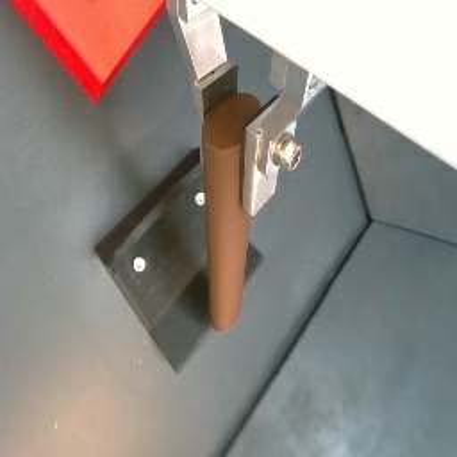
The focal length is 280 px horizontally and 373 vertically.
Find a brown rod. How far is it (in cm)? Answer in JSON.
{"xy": [224, 125], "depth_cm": 12.7}
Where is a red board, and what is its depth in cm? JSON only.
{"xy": [93, 38], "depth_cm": 18.7}
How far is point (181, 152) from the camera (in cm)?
27.5
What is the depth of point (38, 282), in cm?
22.0
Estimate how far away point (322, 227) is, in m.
0.39
